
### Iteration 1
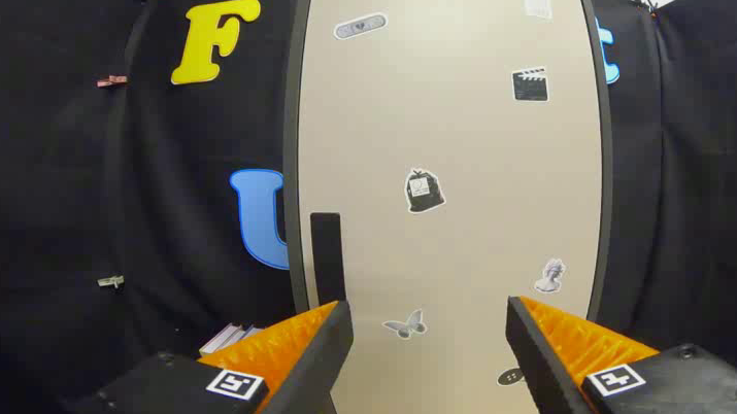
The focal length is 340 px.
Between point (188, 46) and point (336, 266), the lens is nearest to point (336, 266).
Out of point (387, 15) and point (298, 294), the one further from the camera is point (298, 294).
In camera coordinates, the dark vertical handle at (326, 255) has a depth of 36 cm.

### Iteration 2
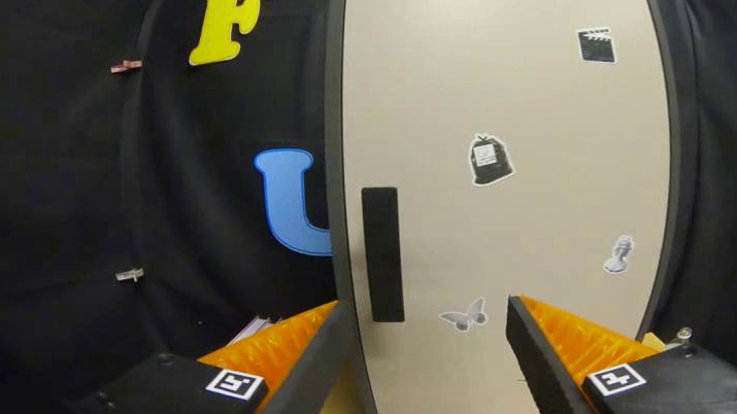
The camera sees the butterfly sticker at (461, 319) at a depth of 32 cm.

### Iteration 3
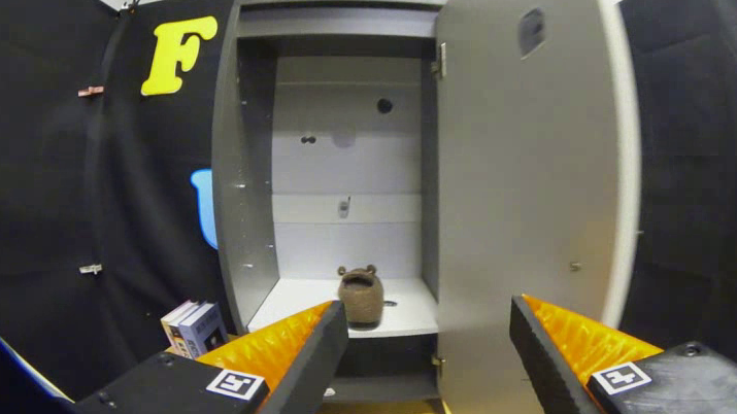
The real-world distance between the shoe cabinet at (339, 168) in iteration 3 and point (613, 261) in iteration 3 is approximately 66 cm.
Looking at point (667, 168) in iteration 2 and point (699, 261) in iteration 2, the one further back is point (699, 261) in iteration 2.
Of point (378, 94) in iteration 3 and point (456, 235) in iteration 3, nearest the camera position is point (456, 235) in iteration 3.
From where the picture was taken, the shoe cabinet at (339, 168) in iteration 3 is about 76 cm away.
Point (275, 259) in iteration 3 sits 77 cm from the camera.
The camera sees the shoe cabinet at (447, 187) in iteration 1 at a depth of 34 cm.
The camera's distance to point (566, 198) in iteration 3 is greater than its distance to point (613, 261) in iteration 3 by 5 cm.
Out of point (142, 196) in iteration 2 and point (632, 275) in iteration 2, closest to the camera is point (632, 275) in iteration 2.
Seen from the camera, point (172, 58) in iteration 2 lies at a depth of 77 cm.
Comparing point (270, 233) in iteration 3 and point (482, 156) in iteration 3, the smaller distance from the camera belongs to point (482, 156) in iteration 3.
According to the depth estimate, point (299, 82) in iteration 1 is 34 cm from the camera.
